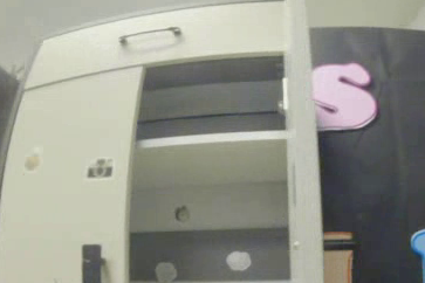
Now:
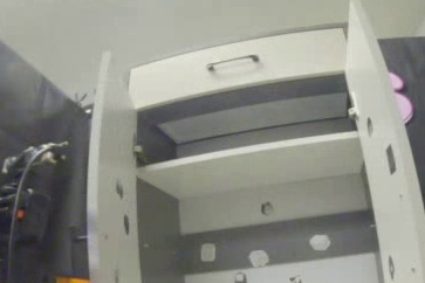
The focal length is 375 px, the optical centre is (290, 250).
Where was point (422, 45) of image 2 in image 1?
[400, 38]
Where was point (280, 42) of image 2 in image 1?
[208, 14]
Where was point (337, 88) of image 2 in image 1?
[268, 75]
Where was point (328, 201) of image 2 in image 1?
[253, 213]
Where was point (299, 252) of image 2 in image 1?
[213, 269]
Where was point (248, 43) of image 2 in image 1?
[175, 14]
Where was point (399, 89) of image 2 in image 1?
[364, 85]
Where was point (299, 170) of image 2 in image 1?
[218, 173]
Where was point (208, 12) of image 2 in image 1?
out of view
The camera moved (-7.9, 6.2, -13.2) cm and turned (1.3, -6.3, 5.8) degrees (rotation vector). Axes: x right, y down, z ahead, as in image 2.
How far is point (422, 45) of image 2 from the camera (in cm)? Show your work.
Match in image 1: (400, 38)
Lens distortion: too large to triangulate
Estimated depth: about 89.6 cm
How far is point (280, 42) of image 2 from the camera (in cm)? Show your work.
Match in image 1: (208, 14)
Lens distortion: too large to triangulate
Estimated depth: about 61.7 cm
